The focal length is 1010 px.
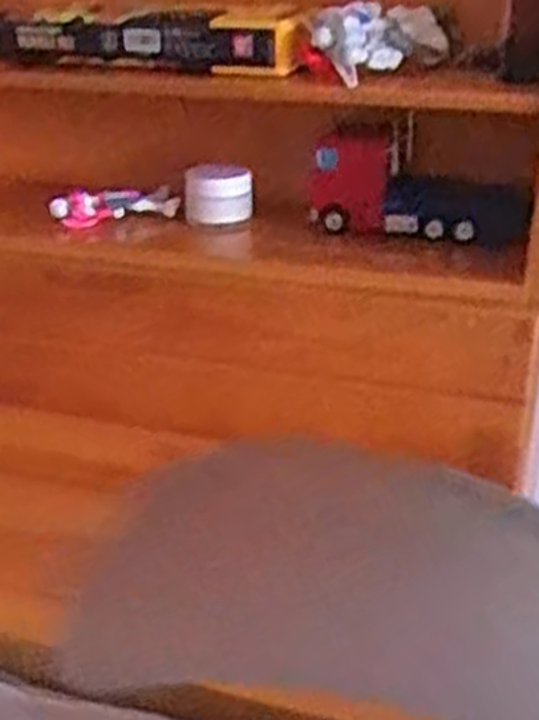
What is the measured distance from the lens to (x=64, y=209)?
815 millimetres

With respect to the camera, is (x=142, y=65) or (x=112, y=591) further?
(x=112, y=591)

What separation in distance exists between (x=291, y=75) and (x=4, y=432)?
361 millimetres

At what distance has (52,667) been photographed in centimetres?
90.1

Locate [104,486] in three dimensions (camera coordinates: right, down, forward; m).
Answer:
(-0.137, 0.105, 0.824)

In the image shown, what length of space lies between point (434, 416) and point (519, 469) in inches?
2.82

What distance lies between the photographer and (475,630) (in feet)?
2.618

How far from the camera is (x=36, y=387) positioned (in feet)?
2.657

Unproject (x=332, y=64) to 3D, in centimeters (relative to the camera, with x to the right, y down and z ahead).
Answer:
(4.2, -19.9, 71.8)

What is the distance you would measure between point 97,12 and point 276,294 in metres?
0.263

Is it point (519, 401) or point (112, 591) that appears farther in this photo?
point (112, 591)

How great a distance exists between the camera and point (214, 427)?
796mm

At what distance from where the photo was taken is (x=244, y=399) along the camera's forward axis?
2.562ft

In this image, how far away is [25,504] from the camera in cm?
84.0

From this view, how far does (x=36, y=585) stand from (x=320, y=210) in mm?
403

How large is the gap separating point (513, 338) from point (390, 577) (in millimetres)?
252

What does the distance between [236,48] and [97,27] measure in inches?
5.02

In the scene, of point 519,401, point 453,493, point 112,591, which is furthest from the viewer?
point 112,591

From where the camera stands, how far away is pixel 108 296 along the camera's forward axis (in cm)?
77.5

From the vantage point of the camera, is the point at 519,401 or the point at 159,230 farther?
the point at 159,230

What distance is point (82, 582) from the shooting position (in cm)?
86.2

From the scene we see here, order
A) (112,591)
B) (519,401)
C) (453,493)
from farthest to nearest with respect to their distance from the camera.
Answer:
(112,591), (453,493), (519,401)

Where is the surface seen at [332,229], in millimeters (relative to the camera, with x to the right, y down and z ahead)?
(47, -97, 782)
